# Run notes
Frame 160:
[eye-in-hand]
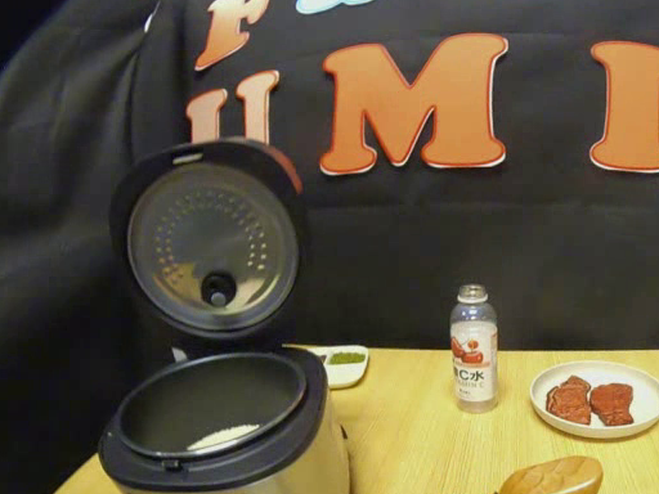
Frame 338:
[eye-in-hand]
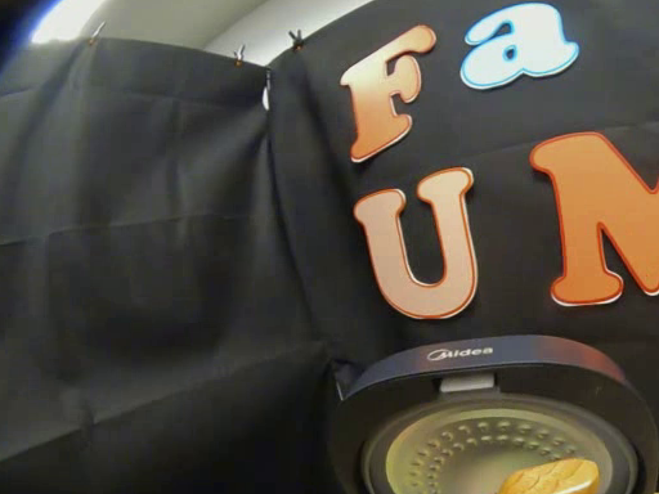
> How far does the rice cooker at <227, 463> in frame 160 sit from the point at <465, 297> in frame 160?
0.398 m
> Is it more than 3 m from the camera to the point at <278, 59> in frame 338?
no
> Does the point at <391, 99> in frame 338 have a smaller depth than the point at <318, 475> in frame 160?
no
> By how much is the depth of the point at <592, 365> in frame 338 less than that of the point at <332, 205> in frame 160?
0.698 m
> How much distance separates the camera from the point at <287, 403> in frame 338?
0.926 m
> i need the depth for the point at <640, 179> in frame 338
0.490 m
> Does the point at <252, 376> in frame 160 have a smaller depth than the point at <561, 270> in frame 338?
yes
